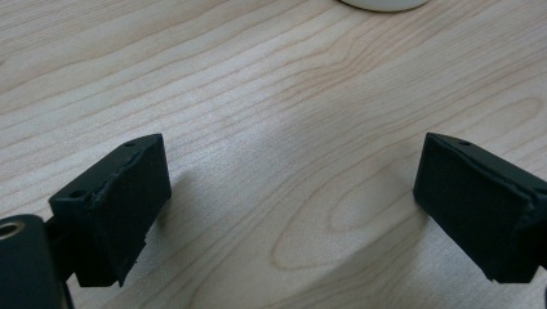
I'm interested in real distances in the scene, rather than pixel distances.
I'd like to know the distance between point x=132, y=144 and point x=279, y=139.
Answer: Approx. 5.1 cm
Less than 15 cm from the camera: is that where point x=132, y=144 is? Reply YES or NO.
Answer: YES
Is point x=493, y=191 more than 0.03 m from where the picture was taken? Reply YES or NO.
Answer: YES
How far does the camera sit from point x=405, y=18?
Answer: Approx. 13.4 cm
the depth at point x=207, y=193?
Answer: Approx. 10.0 cm
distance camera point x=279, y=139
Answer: Approx. 10.8 cm
